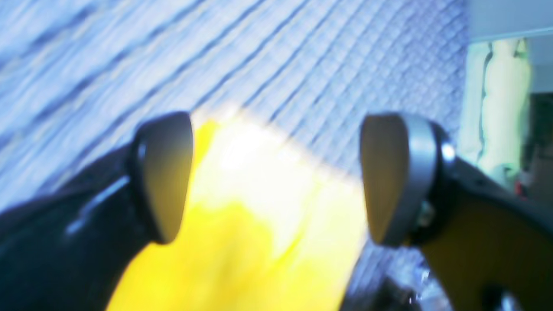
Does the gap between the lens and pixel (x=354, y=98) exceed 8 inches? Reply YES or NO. YES
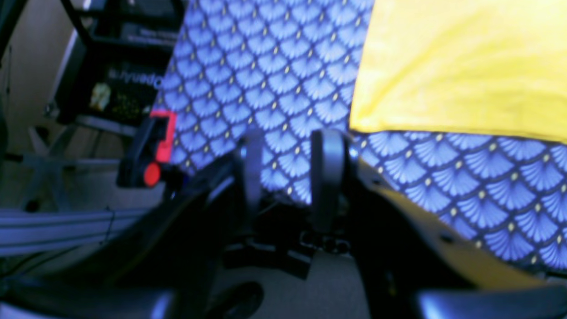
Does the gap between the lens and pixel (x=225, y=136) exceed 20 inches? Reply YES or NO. NO
